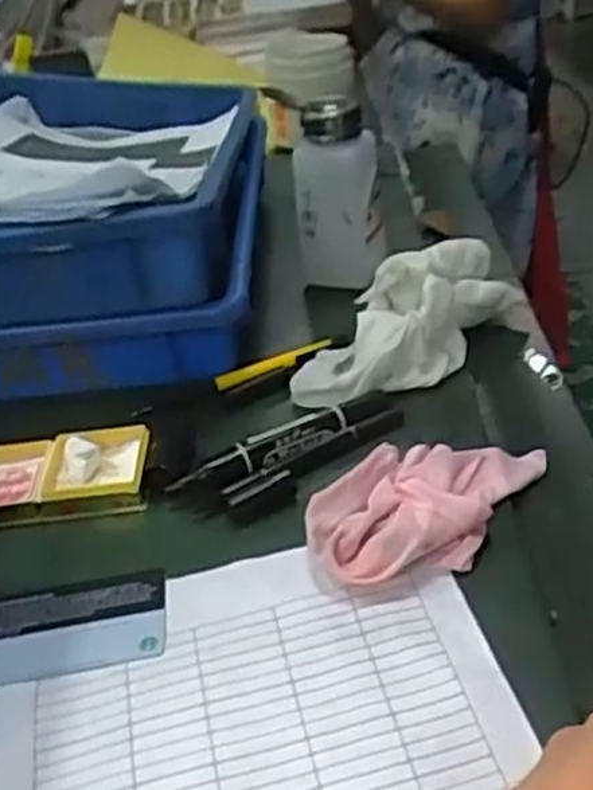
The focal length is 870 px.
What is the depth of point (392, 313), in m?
0.525
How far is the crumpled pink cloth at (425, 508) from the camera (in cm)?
43.4
